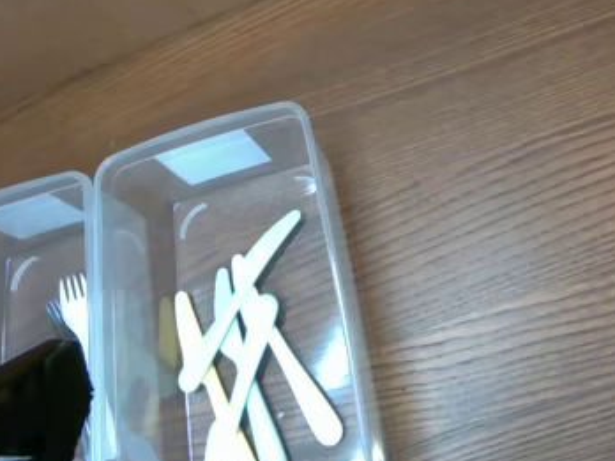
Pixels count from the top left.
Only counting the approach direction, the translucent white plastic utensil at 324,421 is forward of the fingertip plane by 23.9 cm.
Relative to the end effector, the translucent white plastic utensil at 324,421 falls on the left.
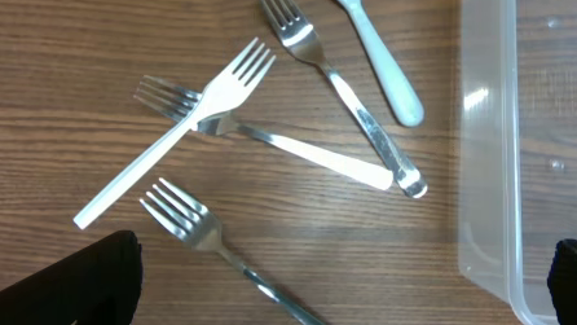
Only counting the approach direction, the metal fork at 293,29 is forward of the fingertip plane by 23.6 cm.
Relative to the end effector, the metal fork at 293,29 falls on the left.
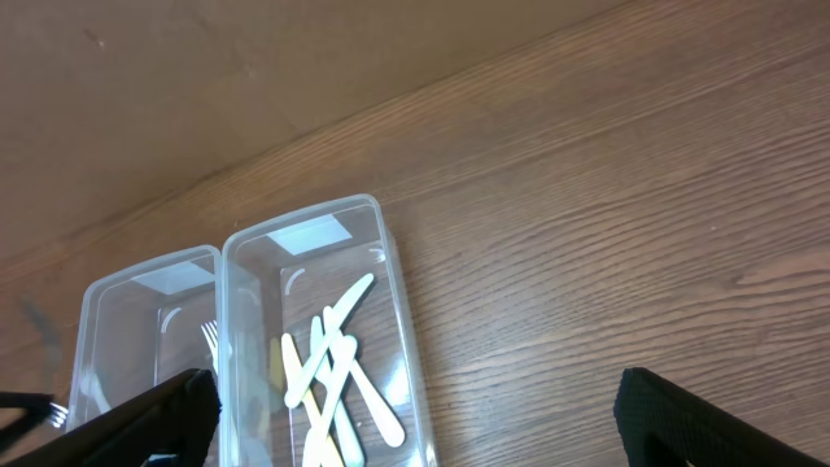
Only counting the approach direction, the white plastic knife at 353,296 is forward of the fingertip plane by 34.8 cm.
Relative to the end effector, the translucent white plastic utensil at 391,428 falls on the left.
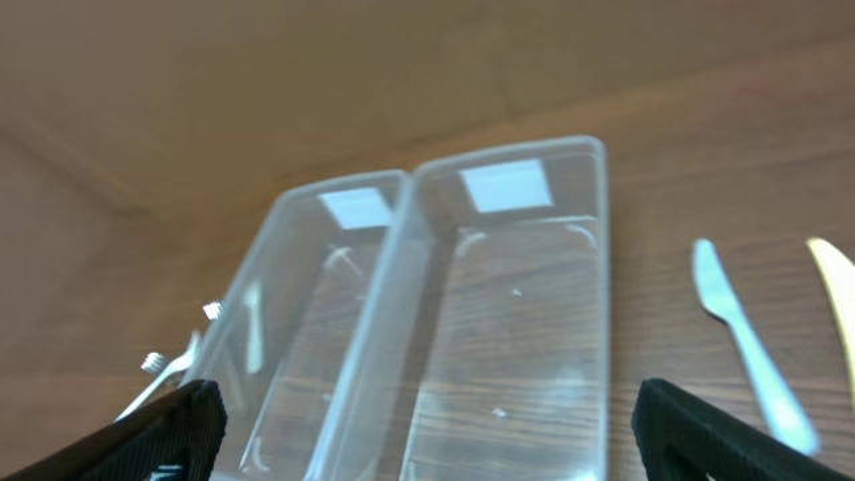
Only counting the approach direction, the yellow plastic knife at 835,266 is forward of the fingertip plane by 21.4 cm.
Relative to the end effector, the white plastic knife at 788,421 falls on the right.
